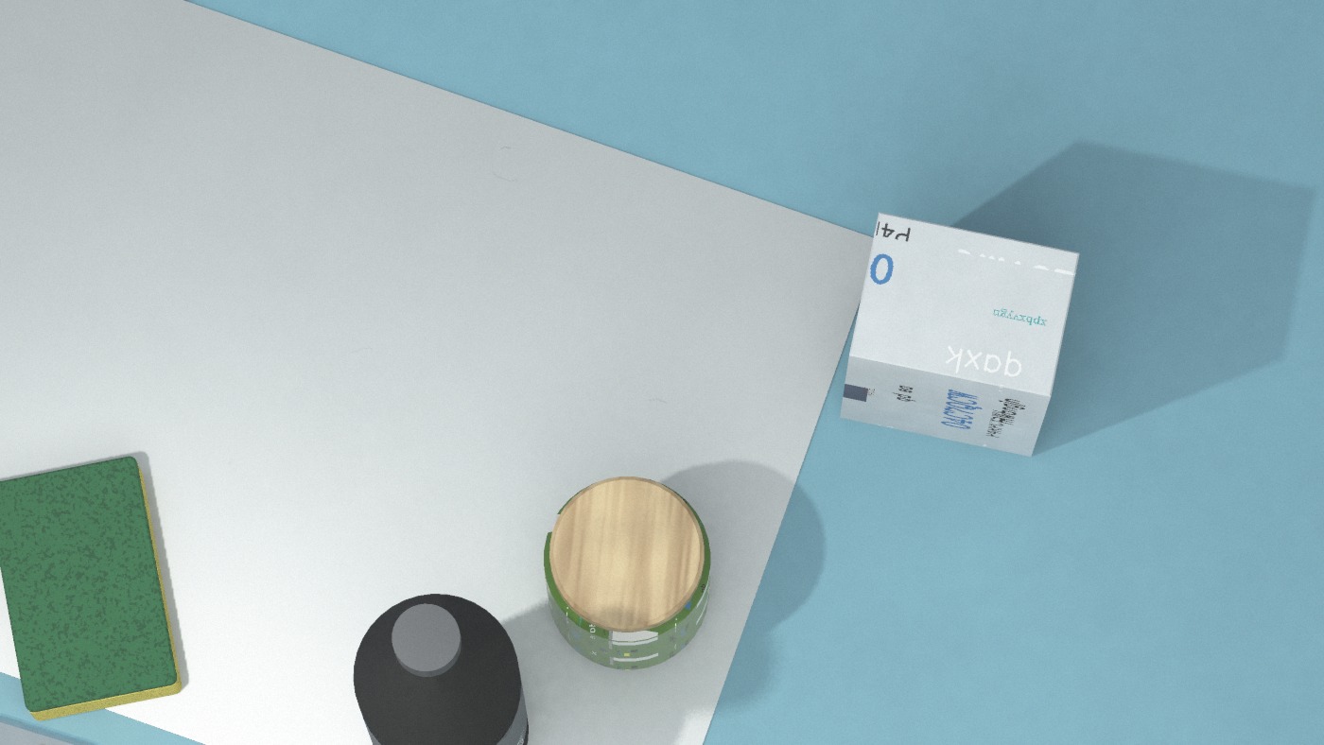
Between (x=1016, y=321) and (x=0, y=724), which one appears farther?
(x=0, y=724)

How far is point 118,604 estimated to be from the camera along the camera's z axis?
2854 millimetres

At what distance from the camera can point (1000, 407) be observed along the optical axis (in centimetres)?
280.5

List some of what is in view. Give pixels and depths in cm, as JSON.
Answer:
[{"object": "sponge", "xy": [85, 590], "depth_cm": 285.6}, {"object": "bottle", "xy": [440, 676], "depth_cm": 260.7}]

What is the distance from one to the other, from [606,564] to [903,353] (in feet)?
0.564

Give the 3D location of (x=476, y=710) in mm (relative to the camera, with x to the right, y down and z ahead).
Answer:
(-84, 153, 2669)

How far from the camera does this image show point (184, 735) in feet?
9.446

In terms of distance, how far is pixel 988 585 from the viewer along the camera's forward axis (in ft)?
9.497

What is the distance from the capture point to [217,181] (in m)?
2.933

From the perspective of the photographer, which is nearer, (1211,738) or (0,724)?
(1211,738)

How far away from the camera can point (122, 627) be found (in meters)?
2.852

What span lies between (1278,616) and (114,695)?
56.9cm

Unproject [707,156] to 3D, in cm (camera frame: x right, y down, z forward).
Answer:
(2.3, -10.8, 293.7)

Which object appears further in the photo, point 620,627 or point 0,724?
point 0,724

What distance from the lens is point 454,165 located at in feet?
9.628

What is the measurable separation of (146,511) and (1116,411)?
48.0cm

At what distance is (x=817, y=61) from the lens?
2947mm
